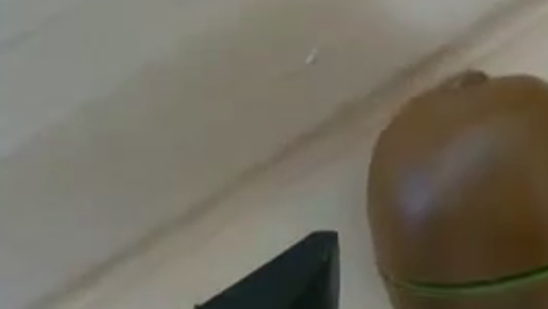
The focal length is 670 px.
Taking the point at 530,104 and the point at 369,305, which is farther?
the point at 369,305

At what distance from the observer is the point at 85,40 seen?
152mm

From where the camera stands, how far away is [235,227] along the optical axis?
16.4 cm

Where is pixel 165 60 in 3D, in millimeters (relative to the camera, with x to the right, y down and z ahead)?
(-23, -21, 154)

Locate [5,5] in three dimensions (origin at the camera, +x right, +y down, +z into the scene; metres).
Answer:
(-0.054, -0.031, 0.149)

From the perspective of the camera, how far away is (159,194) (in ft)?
0.528

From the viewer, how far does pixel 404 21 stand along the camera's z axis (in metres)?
0.154

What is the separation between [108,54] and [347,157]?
58mm

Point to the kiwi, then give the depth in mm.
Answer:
[491,256], 129 mm

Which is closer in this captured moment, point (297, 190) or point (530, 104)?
point (530, 104)

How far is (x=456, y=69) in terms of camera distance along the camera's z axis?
158mm

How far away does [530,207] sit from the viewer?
0.420 ft

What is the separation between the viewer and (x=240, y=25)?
15.3 cm

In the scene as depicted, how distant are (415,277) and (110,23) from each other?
8.4 centimetres

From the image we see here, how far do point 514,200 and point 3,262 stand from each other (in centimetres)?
11.3

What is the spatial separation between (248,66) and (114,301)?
0.208 ft

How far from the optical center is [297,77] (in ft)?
0.512
